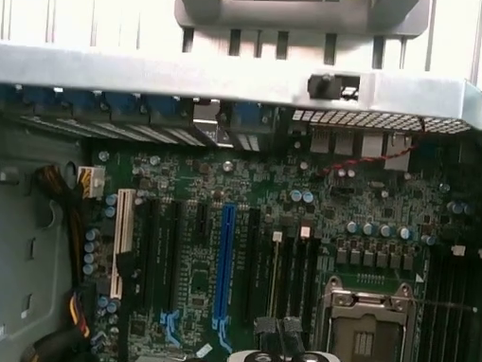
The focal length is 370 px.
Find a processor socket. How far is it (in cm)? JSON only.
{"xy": [362, 326], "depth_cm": 29.4}
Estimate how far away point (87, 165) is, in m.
0.304
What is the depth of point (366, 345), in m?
0.295
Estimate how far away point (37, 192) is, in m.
0.247
